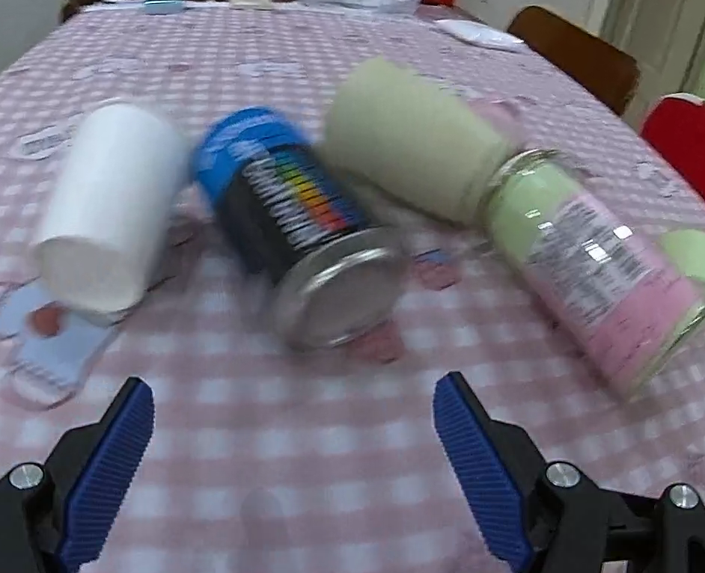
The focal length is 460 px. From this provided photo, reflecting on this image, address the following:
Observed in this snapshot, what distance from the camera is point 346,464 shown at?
0.17 metres

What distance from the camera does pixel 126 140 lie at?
0.18 meters

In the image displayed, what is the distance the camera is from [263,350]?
0.645 ft

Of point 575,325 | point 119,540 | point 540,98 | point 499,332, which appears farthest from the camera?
point 540,98

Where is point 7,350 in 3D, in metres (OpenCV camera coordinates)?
(-0.151, 0.031, 0.162)

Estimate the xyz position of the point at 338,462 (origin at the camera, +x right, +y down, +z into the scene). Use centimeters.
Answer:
(-0.4, 6.7, 16.7)

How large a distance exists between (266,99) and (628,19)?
2299mm

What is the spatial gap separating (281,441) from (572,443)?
0.13 metres

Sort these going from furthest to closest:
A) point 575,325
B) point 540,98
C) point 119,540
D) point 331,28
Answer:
point 331,28, point 540,98, point 575,325, point 119,540

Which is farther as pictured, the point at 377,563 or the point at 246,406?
the point at 246,406

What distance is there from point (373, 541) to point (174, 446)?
8.1 cm

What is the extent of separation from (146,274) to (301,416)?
0.288 ft

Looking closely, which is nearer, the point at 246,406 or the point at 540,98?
the point at 246,406

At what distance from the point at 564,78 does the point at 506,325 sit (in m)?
0.64

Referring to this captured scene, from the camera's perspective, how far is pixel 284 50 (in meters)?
0.49

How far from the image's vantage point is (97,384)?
0.542 ft

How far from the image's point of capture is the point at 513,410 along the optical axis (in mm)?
198

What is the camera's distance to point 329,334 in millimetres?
186

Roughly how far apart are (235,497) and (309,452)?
0.03 metres

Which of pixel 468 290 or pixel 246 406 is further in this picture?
pixel 468 290

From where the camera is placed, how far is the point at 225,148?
0.20 metres

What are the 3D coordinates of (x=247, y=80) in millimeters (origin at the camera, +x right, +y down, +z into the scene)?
(-98, -199, 406)

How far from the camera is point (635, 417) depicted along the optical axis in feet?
0.68
